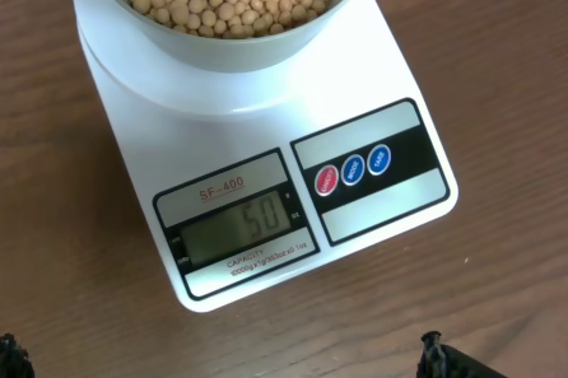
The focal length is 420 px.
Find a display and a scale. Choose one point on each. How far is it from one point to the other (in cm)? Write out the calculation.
Display: at (250, 222), depth ≈ 20.4 cm
Scale: at (287, 162), depth ≈ 20.6 cm
Offset in the image plane ≈ 3.5 cm
Depth offset = 20.6 − 20.4 = 0.2 cm
Total distance = √(offset in the image plane² + depth offset²) = √(3.5² + 0.2²) = 3.5 cm
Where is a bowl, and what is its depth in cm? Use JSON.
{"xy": [215, 55], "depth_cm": 17.1}
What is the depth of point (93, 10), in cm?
19.1
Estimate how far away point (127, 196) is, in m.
0.221
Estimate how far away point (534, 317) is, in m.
0.217
